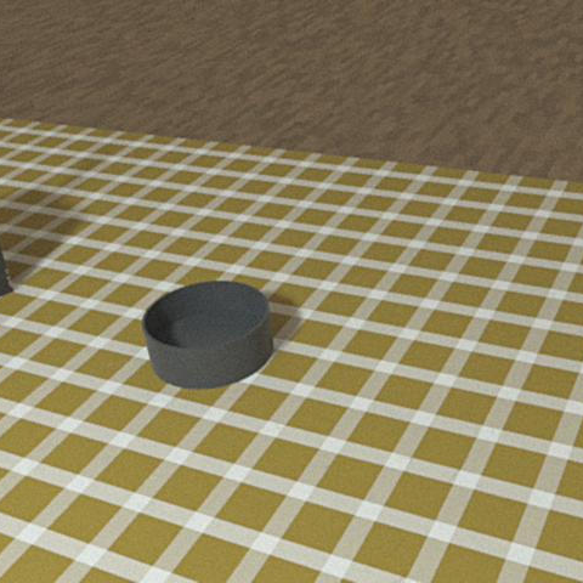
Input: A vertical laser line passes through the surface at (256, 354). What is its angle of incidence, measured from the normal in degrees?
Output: ~89 deg.
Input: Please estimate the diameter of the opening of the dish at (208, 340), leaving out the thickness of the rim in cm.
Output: ~6.3 centimeters.
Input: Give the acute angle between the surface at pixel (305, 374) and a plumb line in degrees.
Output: ~90 deg.
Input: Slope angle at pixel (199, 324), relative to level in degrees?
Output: ~0 deg.
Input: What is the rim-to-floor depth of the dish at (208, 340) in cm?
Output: ~1.8 centimeters.
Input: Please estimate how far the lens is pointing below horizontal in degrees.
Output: ~31 deg.
